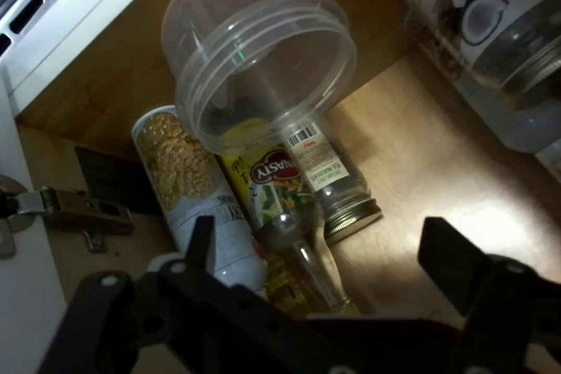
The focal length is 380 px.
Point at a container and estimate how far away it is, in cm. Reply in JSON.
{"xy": [189, 185], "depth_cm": 28.5}
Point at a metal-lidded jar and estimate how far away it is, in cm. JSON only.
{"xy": [335, 178], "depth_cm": 36.1}
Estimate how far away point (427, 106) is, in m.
0.406
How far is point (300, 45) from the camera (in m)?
0.231
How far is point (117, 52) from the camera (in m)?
0.248
